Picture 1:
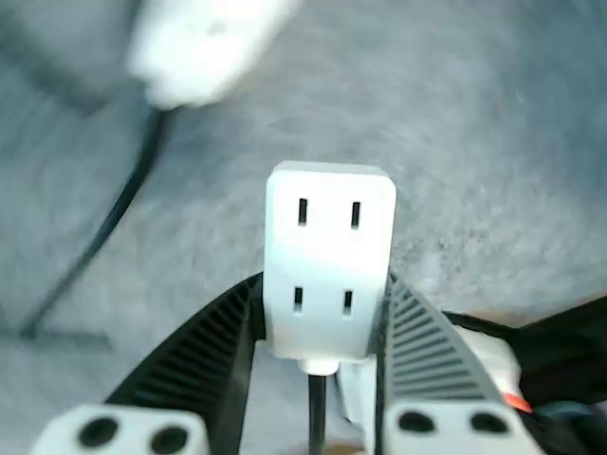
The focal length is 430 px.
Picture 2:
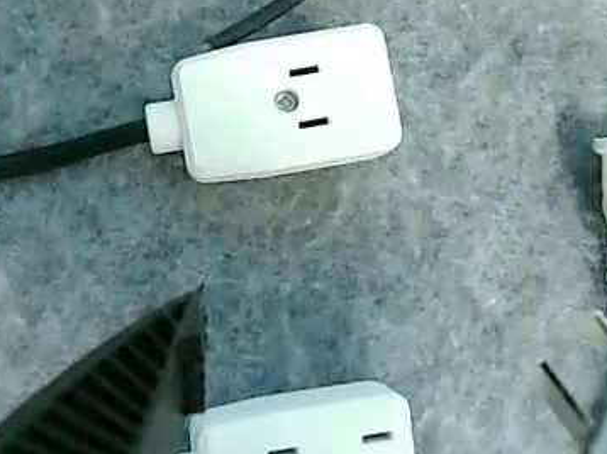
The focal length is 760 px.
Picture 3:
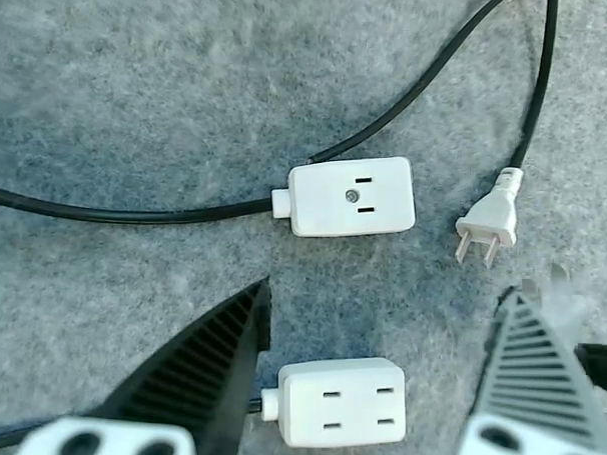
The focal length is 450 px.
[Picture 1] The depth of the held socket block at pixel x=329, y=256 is 0.110 m.
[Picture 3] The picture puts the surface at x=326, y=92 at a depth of 0.228 m.
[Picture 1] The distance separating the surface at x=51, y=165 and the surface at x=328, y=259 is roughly 0.131 m.
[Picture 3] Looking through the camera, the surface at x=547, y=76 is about 0.238 m away.
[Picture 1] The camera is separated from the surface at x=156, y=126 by 0.173 m.
